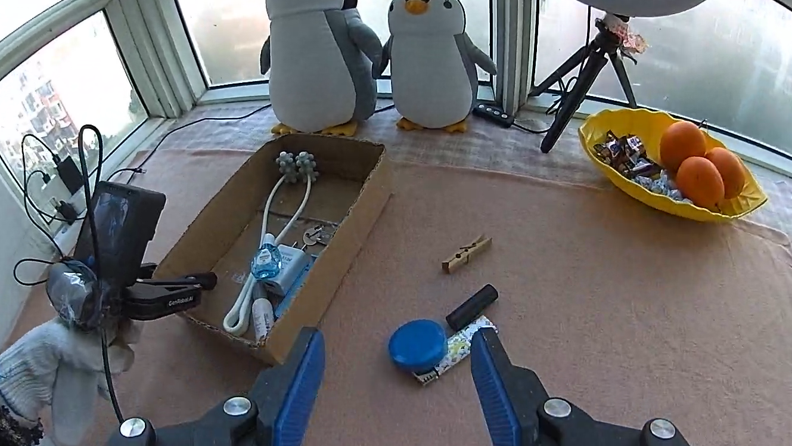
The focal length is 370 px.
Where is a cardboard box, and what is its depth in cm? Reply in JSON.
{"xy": [353, 161], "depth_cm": 43.7}
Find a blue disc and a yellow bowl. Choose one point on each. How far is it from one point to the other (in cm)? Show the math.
Blue disc: pixel (419, 344), depth ≈ 29.4 cm
Yellow bowl: pixel (648, 124), depth ≈ 44.0 cm
Gap across the image ≈ 44.4 cm
Depth gap = 44.0 − 29.4 = 14.6 cm
Distance = √(gap across the image² + depth gap²) = √(44.4² + 14.6²) = 46.7 cm
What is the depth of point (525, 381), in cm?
8.6
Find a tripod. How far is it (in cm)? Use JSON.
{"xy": [591, 56], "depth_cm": 38.0}
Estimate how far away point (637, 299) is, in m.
0.310
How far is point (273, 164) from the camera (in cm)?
46.0
